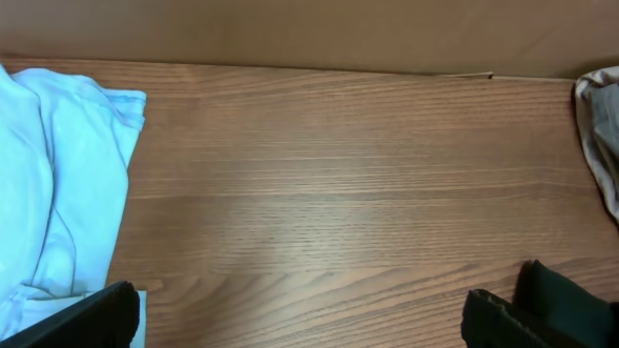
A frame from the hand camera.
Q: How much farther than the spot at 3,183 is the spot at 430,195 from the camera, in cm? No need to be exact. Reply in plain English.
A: By about 10 cm.
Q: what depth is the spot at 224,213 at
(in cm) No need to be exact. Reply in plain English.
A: 38 cm from the camera.
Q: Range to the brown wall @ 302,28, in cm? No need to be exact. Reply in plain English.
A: The brown wall @ 302,28 sits about 37 cm away.
